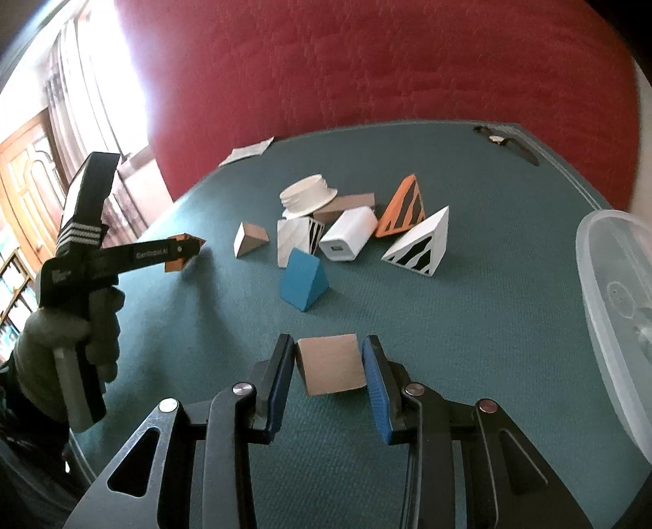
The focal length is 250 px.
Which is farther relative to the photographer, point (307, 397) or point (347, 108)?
point (347, 108)

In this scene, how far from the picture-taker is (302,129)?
569 millimetres

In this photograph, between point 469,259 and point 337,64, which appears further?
point 337,64

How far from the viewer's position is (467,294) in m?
0.145

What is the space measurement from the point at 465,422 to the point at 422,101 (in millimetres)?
606

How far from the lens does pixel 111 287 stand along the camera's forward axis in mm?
135

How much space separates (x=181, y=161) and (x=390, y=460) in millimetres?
979

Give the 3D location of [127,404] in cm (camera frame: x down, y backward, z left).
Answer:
(10.8, -14.1, 16.7)

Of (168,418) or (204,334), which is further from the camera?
(204,334)

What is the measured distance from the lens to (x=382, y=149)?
0.361m

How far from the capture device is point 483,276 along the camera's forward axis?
5.91 inches

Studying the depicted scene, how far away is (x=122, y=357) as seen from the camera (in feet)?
0.595

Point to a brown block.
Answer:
(346,204)

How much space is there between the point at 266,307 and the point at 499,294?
165 millimetres

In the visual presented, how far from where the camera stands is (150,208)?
148.1 centimetres

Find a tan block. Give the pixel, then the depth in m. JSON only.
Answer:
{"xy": [332, 368], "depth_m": 0.111}

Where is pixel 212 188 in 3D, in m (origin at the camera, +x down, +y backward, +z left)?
(-0.178, -0.451, 0.230)

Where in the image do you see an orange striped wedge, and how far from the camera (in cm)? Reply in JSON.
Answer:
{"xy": [404, 208], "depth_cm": 18.0}

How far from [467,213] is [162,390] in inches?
11.72

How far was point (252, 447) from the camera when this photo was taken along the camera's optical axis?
4.34 inches
